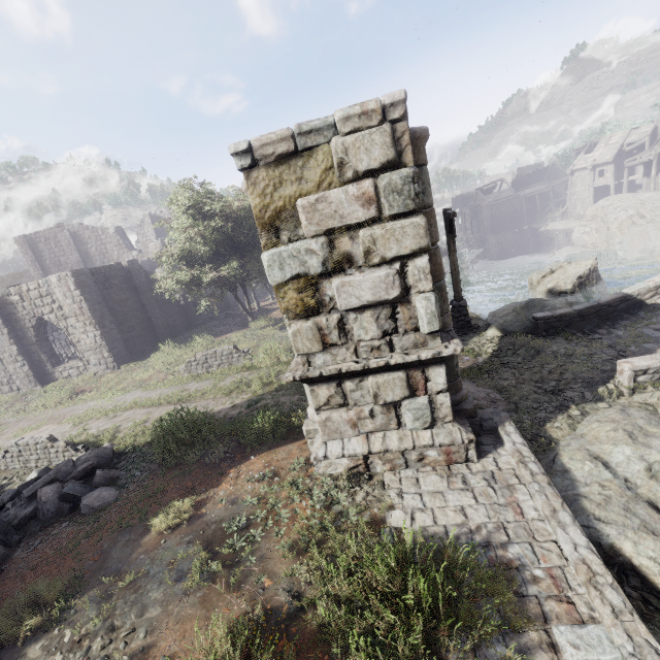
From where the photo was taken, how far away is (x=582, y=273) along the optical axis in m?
16.9

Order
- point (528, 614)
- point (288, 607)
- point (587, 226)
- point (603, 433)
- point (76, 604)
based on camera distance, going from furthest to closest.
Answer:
point (587, 226), point (603, 433), point (76, 604), point (288, 607), point (528, 614)

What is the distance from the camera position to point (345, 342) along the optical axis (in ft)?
18.9

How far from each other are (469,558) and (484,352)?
8229mm

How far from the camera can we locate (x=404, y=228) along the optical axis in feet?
16.1

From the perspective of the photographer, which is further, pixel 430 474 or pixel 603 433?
pixel 603 433

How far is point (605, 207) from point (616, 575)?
141 ft

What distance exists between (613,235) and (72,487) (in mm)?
43763

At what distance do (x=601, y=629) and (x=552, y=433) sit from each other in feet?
13.4

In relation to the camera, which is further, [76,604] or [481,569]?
[76,604]

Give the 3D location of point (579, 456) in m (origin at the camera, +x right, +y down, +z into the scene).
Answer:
(4.52, 2.29, 5.99)

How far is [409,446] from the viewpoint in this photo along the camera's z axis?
607 centimetres

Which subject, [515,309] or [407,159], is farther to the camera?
[515,309]

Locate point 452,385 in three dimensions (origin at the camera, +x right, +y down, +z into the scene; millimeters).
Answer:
(2377, 1073, 6418)

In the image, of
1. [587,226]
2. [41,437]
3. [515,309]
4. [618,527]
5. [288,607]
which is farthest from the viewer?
[587,226]

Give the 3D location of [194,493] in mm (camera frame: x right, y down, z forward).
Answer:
(-2692, 3245, 6551)

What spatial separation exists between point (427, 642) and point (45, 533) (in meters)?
7.78

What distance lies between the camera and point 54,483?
792cm

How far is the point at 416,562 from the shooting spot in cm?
461

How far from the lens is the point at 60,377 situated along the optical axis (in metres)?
19.5

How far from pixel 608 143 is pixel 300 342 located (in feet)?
197

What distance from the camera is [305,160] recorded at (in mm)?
4844

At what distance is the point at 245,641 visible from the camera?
12.9 ft
